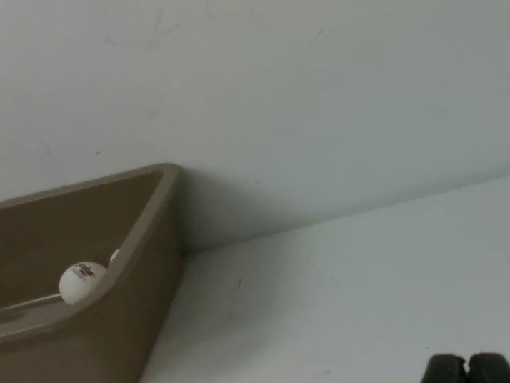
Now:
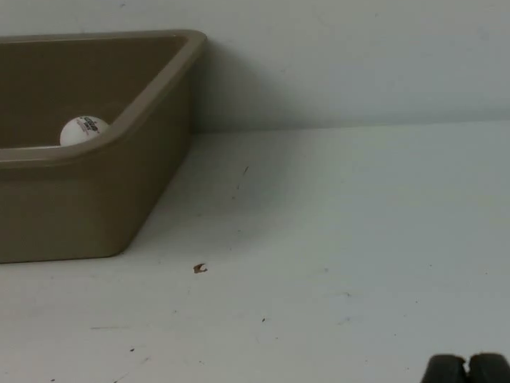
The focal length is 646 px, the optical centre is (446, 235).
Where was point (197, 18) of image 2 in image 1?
[170, 149]
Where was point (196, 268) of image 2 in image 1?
out of view
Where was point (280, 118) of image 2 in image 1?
[265, 224]
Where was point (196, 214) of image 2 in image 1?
[198, 338]
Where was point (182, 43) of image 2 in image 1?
[159, 177]
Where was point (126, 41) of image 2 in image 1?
[106, 184]
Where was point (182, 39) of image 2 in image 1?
[158, 174]
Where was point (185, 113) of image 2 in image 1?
[173, 241]
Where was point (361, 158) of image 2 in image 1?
[347, 250]
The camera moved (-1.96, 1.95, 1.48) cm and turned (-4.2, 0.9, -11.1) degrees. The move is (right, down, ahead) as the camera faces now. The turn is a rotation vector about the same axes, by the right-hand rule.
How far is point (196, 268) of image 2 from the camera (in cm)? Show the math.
Match in image 1: out of view, so can't triangulate
Depth ≈ 42.2 cm
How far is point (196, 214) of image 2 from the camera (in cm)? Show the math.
Match in image 1: (198, 338)
Lens distortion: small
With the camera's turn undone = (198, 338) rotated by (4.2, -0.9, 11.1) degrees = (177, 240)
Parallax in y = 240 - 214 = 26 px
Pixels from centre = 240 - 235 = 5 px
Depth = (focal length · move down - pixels from centre · move ahead) / parallax = (646 · 1.95 - 5 · 1.48) / 26 = (1259.7 - 7.4) / 26 = 1252.3 / 26 = 48.2 cm
